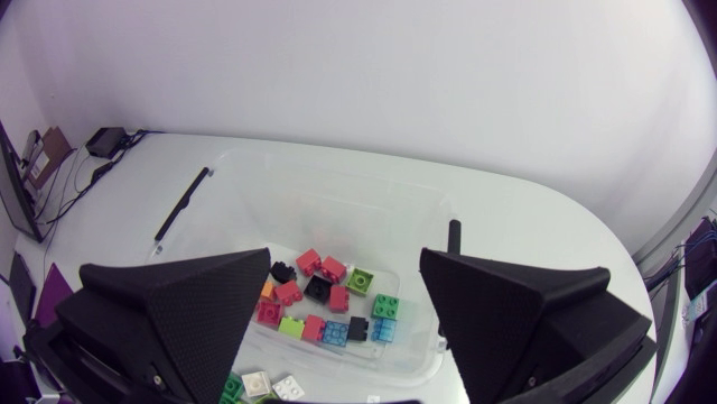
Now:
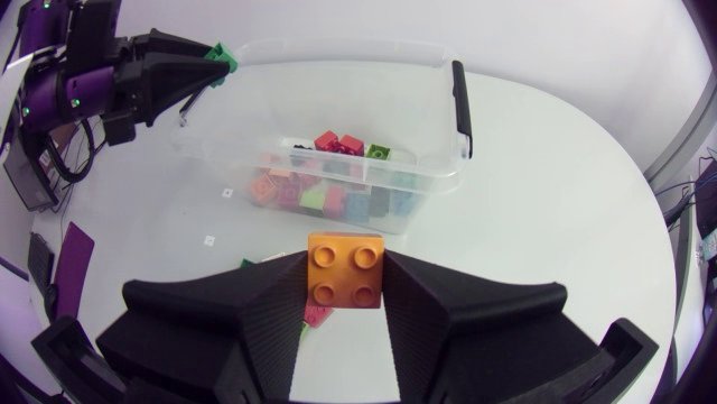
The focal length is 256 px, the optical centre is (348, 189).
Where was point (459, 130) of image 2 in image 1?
[440, 330]
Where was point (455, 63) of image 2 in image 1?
[453, 222]
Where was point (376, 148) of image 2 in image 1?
[359, 273]
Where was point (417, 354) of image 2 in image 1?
on the gripper
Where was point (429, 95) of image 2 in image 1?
[420, 231]
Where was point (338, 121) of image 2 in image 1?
[322, 238]
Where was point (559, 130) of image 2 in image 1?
[551, 230]
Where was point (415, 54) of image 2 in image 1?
[409, 193]
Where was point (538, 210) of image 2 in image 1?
hidden
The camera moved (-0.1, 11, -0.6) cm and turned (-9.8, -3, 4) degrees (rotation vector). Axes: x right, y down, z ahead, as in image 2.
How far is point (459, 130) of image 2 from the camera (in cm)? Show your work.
Match in image 1: (440, 330)
Lens distortion: too large to triangulate
Estimated depth: about 16.9 cm
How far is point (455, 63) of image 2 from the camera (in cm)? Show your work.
Match in image 1: (453, 222)
Lens distortion: too large to triangulate
Estimated depth: about 21.5 cm
